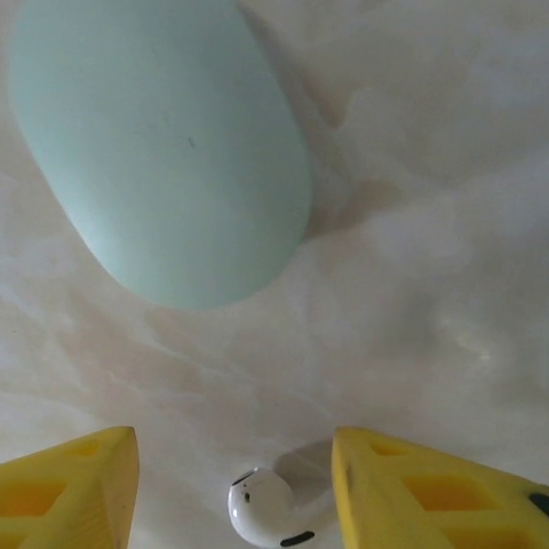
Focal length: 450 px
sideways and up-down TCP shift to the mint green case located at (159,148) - 1.2 centimetres left; 6.0 centimetres up
